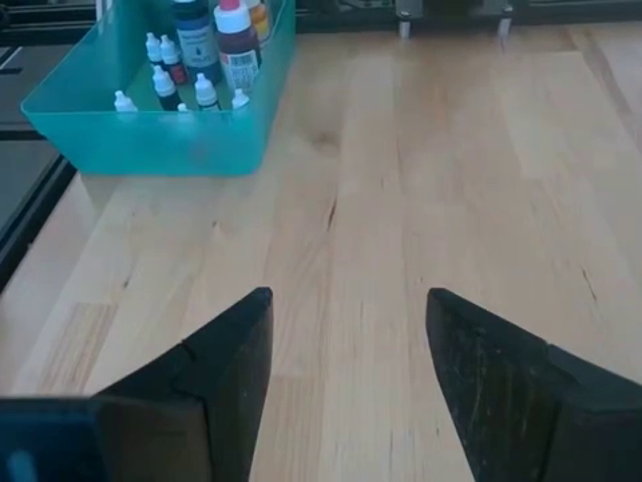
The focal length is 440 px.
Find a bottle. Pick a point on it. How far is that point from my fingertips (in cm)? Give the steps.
Where the fingertips would meet: at (355, 312), depth ≈ 10.9 cm
Bottle: at (237, 34), depth ≈ 34.5 cm
Forward = object depth − fingertip depth = 34.5 − 10.9 = 23.6 cm
Right of the fingertips ≈ -7.1 cm
Down from the fingertips ≈ -18.1 cm
Distance = √(forward² + right² + down²) = √(23.6² + (-7.1)² + (-18.1)²) = 30.6 cm
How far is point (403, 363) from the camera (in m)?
0.248
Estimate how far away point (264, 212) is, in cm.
33.3
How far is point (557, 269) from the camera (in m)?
0.278
